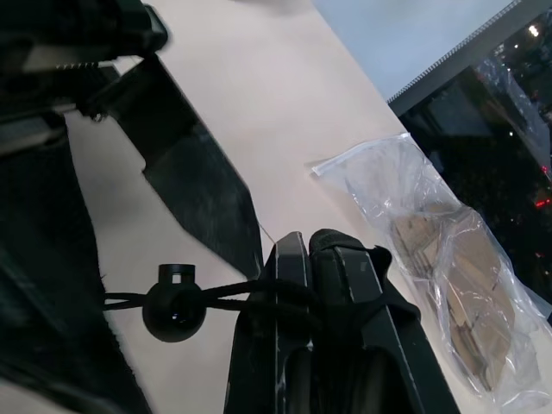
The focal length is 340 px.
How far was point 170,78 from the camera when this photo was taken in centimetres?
11.7

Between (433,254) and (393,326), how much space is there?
14.80 inches

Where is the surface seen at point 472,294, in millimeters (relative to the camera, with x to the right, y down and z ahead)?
(239, 103, 406)

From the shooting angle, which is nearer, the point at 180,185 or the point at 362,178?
the point at 180,185

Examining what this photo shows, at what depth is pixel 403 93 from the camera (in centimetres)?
80.3

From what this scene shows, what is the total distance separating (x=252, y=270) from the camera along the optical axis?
117 mm

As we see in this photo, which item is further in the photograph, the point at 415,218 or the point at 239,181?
the point at 415,218

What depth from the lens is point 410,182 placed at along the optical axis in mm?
480

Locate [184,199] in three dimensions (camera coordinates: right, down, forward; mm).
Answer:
(-31, -3, 115)

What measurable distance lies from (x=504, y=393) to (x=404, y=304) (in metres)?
0.45

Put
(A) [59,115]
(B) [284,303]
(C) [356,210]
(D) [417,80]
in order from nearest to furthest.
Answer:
(B) [284,303], (A) [59,115], (C) [356,210], (D) [417,80]

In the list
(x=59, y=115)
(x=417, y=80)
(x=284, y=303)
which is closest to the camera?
(x=284, y=303)

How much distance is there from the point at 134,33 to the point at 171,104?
1.15 inches

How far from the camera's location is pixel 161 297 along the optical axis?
0.09 metres

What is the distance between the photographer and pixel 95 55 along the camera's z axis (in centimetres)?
8.8

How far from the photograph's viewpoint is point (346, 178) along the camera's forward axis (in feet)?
1.34

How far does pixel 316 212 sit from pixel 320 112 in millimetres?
162

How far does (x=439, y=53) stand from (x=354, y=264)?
83.8cm

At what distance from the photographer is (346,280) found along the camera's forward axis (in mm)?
69

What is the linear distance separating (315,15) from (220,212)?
2.044ft

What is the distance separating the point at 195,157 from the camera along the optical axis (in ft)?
0.38

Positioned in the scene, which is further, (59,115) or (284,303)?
(59,115)

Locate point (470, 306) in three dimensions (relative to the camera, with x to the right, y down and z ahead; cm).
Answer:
(23.1, 11.4, 39.4)
